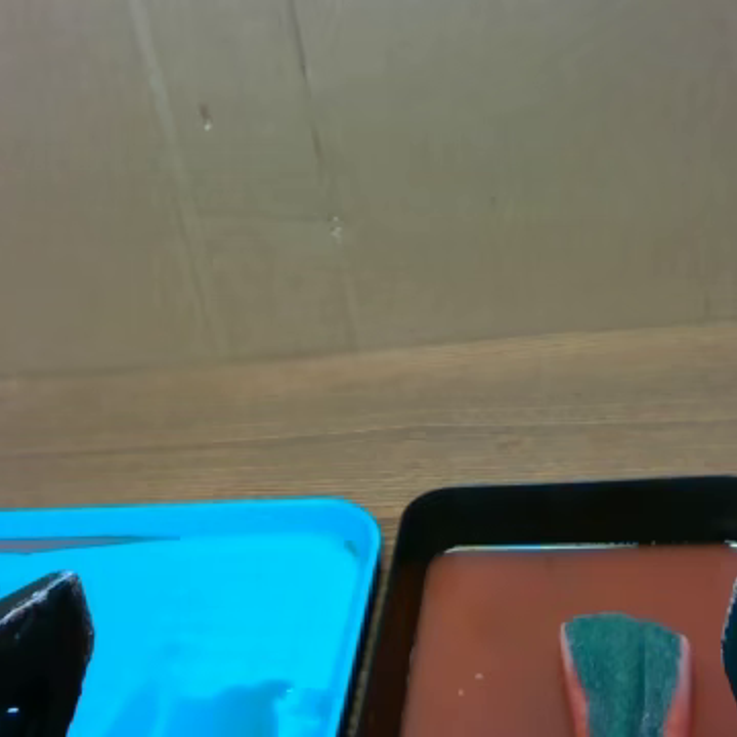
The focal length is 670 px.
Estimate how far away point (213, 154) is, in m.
0.608
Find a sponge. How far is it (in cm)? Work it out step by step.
Location: (625, 654)
Edges: (566, 674), (688, 674)
Span in pixels = 688 - 566 = 122 px
Physical span ~ 4.7 cm
Distance from the camera = focal length * physical span / span in pixels = 670 * 4.7 / 122 = 25.8 cm
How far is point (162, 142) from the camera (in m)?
0.610
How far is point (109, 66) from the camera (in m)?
0.589
